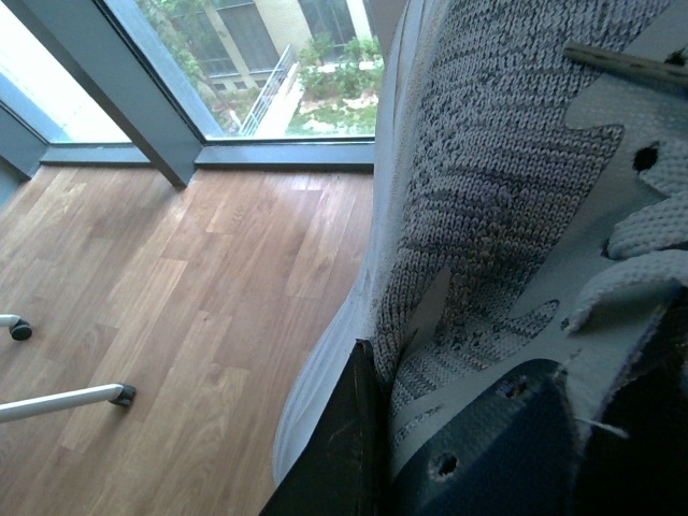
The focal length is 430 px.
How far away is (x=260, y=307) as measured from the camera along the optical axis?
99.4 centimetres

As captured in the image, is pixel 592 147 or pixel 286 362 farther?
pixel 286 362

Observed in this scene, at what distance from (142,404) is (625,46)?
1053mm

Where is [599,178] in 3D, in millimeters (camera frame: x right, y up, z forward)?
(45, 15, 76)

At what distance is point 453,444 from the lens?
0.210 feet

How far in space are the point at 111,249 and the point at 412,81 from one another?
1.364 m

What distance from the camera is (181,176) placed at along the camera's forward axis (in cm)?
127.2

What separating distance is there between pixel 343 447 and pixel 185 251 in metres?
1.191

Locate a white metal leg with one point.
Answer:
(65, 400)

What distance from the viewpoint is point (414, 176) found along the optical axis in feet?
0.312

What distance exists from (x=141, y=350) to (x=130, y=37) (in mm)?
749

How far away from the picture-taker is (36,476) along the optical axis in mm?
915

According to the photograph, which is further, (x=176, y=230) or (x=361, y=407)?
(x=176, y=230)

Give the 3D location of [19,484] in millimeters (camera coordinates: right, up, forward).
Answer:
(-697, -476, 916)

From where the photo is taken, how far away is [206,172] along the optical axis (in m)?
1.345

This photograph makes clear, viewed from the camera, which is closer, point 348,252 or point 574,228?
point 574,228

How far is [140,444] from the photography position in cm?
88.4

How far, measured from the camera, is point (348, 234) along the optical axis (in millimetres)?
1044
